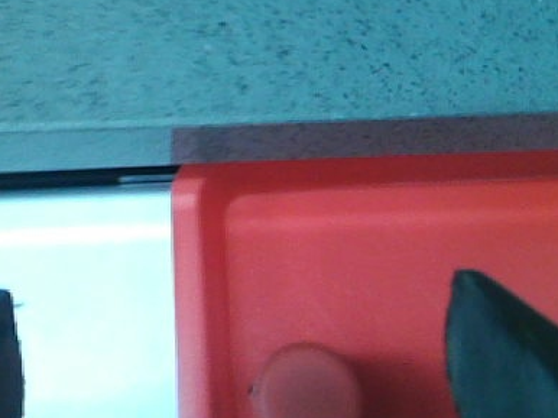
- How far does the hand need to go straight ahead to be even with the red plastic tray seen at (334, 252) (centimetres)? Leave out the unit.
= 20.5
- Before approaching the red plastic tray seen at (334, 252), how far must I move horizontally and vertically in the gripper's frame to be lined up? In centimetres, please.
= right: 4.8; down: 10.0
